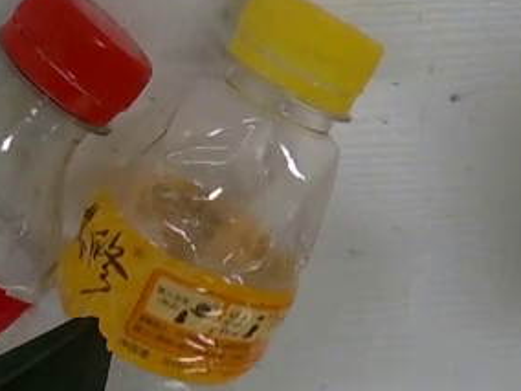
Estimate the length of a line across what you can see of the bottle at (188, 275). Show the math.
Physical size ≈ 5.1 cm
Opposite edges: (80, 224), (281, 320)
Apparent size = sqrt((281 - 80)^2 + (320 - 224)^2) = 223 px
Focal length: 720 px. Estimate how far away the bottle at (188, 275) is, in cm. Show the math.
Distance = focal length * physical size / apparent size = 720 * 5.1 / 223 = 16.5 cm
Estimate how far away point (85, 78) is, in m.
0.152
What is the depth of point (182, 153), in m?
0.173
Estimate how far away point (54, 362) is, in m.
0.124
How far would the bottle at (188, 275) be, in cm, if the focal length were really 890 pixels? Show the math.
Distance = focal length * physical size / apparent size = 890 * 5.1 / 223 = 20.4 cm
